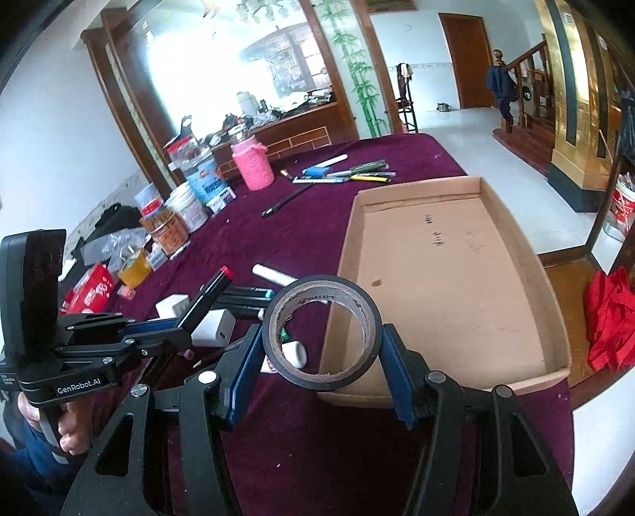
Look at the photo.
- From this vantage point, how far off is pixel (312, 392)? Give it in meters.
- 0.209 m.
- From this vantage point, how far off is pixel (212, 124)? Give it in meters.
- 1.302 m.
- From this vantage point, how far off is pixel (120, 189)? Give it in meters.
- 1.334 m.
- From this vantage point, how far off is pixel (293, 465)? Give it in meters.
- 0.159 m.
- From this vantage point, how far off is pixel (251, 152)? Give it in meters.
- 0.548 m.
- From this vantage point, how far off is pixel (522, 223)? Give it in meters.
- 1.167 m.
